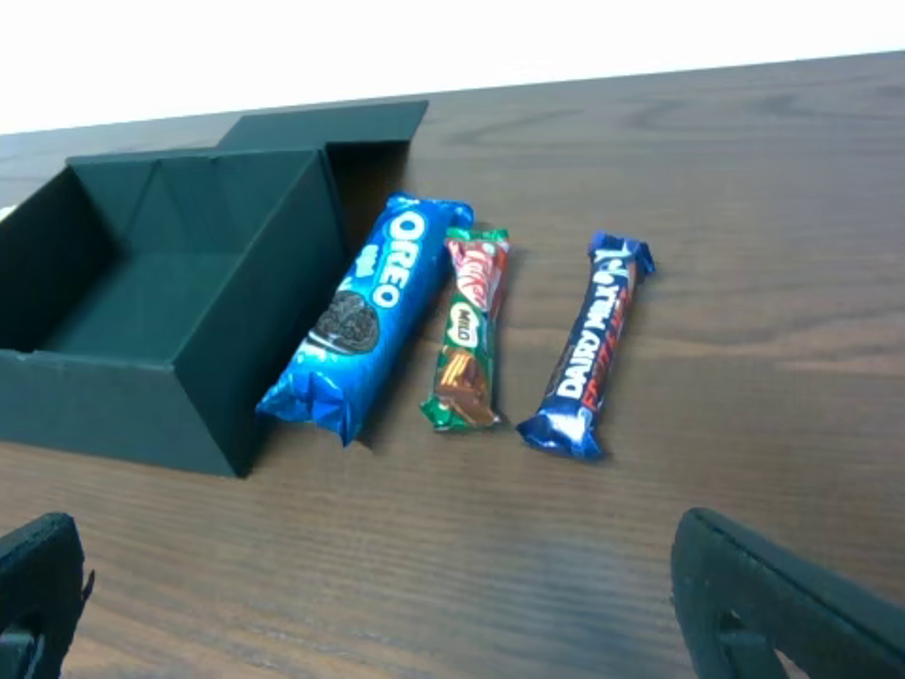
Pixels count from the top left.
measured fingertip distance to the Oreo pack @ (325, 389) = 180 millimetres
